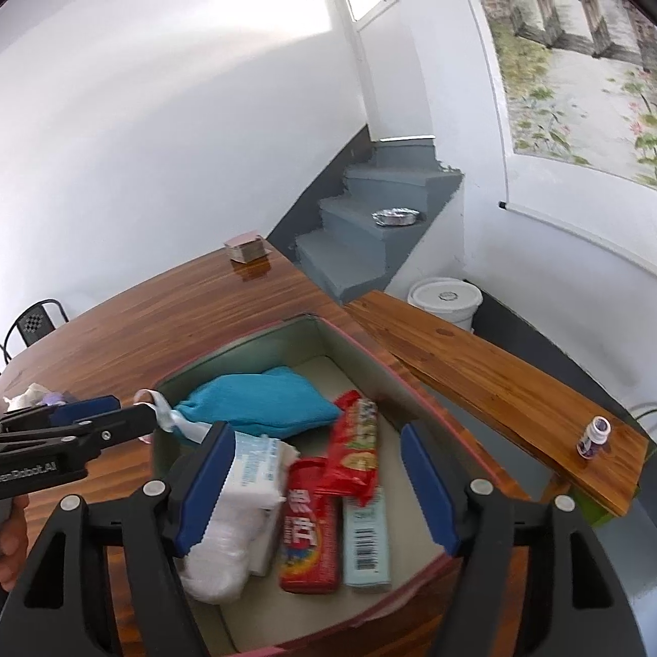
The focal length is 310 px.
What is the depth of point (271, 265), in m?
0.61
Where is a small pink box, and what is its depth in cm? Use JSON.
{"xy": [250, 245], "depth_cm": 64.3}
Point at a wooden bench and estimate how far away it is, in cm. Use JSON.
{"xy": [500, 379], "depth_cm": 62.6}
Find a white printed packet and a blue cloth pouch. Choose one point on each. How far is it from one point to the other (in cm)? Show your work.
White printed packet: at (252, 470), depth ≈ 17.0 cm
Blue cloth pouch: at (257, 400), depth ≈ 23.2 cm
Difference in the image plane ≈ 3.3 cm
Depth difference = 23.2 − 17.0 = 6.2 cm
Distance = √(difference in the image plane² + depth difference²) = √(3.3² + 6.2²) = 7.0 cm
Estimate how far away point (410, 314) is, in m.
0.91
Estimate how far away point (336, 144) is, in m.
1.73
